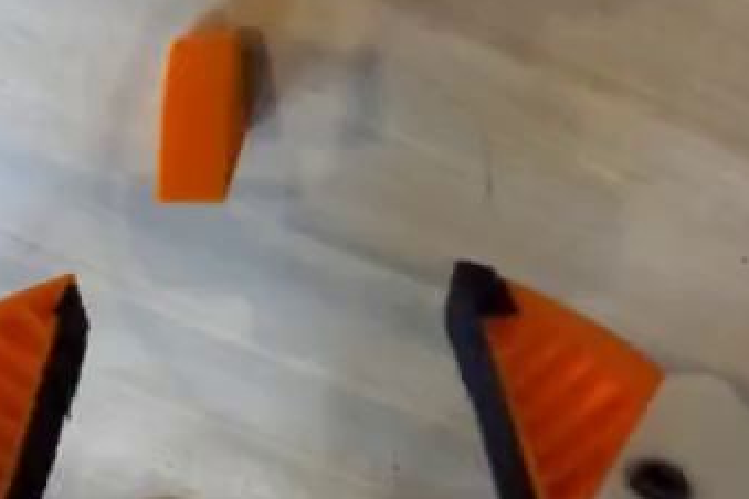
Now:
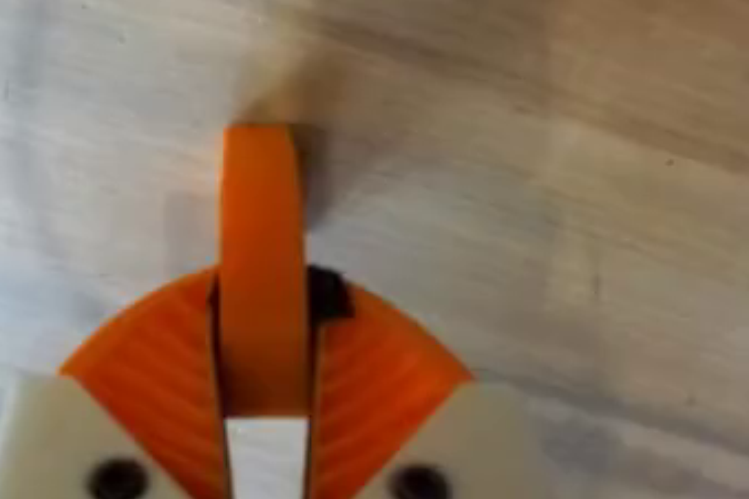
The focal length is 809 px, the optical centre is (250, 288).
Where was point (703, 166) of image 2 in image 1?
[572, 85]
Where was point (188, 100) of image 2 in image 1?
[167, 3]
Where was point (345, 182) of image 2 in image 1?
[289, 81]
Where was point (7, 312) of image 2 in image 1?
[5, 180]
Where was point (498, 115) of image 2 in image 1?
[410, 32]
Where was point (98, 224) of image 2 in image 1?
[87, 105]
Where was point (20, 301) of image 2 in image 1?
[17, 171]
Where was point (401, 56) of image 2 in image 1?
out of view
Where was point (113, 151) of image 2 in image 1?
[104, 43]
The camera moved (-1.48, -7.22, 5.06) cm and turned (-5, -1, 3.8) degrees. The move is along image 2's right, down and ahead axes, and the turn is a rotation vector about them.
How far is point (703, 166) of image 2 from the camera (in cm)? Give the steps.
Match in image 1: (572, 85)
Lens distortion: small
Without the rotation = (572, 85) rotated by (5, 1, -3.8) degrees = (581, -16)
Shift in y = -16 - 166 = -182 px
Pixels from centre = -16 - 288 = -304 px
Depth = (focal length * move down - pixels from centre * move ahead) / shift = (809 * (-7.22) - (-304) * 5.06) / (-182) = (-5840.98 - (-1538.24)) / (-182) = -4302.74 / (-182) = 23.6 cm
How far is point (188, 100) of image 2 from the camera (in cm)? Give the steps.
Match in image 1: (167, 3)
Lens distortion: small
Without the rotation = (167, 3) rotated by (5, 1, -3.8) degrees = (157, -72)
Shift in y = -72 - 100 = -172 px
Pixels from centre = -72 - 288 = -360 px
Depth = (focal length * move down - pixels from centre * move ahead) / shift = (809 * (-7.22) - (-360) * 5.06) / (-172) = (-5840.98 - (-1821.6)) / (-172) = -4019.38 / (-172) = 23.4 cm
